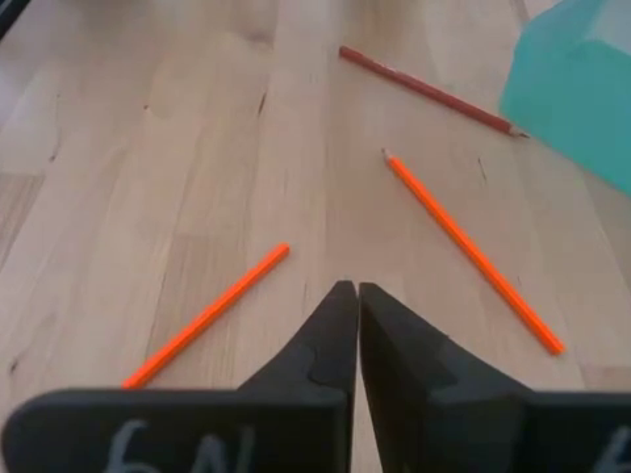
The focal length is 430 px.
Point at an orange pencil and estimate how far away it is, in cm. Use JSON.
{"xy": [544, 334], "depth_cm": 23.6}
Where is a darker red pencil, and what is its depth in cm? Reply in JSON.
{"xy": [349, 53], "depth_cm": 37.6}
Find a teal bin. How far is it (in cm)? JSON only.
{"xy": [623, 92], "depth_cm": 26.8}
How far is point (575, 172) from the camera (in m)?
0.31
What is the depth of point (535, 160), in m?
0.32
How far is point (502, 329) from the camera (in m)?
0.24
